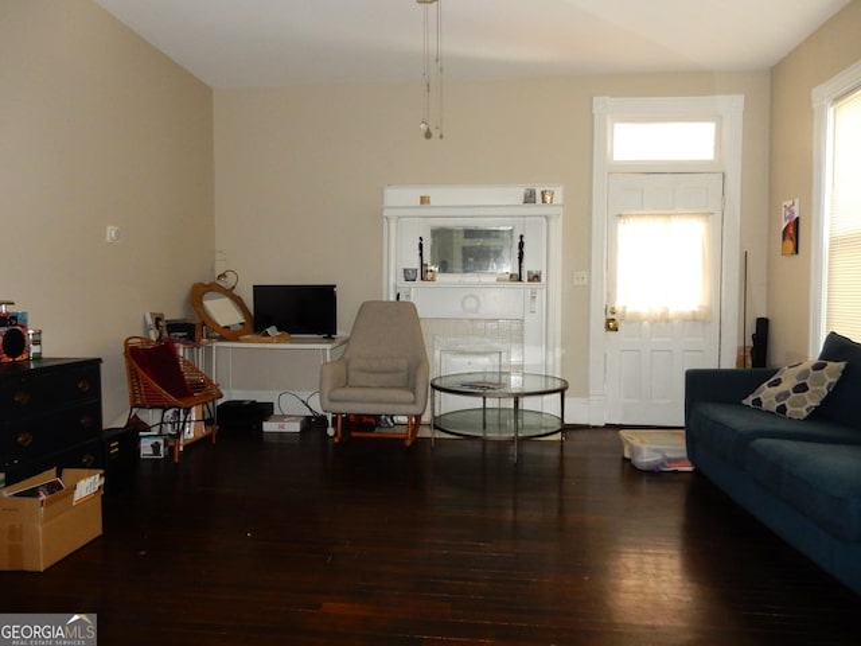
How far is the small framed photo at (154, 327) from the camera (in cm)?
459.8
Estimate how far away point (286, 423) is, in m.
4.969
